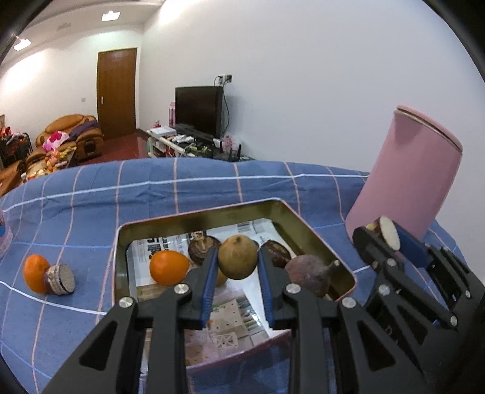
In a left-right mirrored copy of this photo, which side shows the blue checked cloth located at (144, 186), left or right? right
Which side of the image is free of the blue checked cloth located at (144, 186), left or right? right
